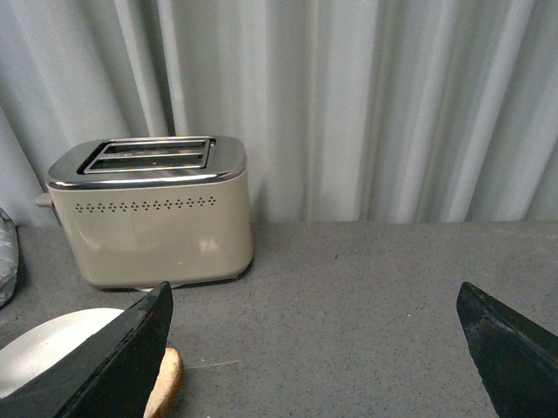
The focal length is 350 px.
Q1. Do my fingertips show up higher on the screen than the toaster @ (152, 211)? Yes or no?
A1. no

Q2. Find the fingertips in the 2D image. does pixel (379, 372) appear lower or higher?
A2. lower

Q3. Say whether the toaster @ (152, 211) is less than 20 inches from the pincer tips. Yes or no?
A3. yes

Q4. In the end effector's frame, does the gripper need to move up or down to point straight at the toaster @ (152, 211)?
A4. down

